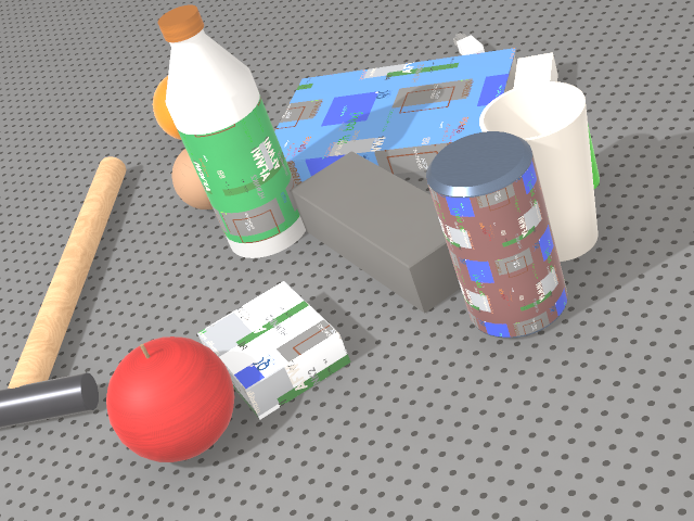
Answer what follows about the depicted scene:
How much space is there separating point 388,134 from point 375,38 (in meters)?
0.230

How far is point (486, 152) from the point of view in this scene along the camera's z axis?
71.6cm

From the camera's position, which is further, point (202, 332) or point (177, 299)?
point (177, 299)

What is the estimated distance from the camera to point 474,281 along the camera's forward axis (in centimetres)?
73.7

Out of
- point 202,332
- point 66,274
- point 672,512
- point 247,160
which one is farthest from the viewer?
point 66,274

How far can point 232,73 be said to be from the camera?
0.850 m

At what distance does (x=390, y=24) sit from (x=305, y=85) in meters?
0.150

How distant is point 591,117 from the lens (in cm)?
93.7

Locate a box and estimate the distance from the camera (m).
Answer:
(275, 348), 0.781 m

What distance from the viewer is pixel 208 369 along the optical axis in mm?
737

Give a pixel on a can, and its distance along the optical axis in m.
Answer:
(498,233), 0.706 m

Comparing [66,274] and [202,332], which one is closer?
[202,332]

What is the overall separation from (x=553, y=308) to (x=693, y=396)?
0.366 ft

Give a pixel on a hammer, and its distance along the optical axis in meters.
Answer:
(48, 333), 0.888 meters

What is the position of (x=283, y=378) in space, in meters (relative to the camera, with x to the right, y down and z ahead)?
(-0.041, 0.077, 0.768)

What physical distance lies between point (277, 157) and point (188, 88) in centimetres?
9.1

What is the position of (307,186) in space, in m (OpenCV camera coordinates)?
(-0.030, -0.057, 0.903)

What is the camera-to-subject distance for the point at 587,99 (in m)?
0.960

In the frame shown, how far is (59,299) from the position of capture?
3.016ft

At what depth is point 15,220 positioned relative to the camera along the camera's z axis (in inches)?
42.99

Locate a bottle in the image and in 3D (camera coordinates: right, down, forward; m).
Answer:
[229, 139], at (-0.086, -0.088, 0.860)
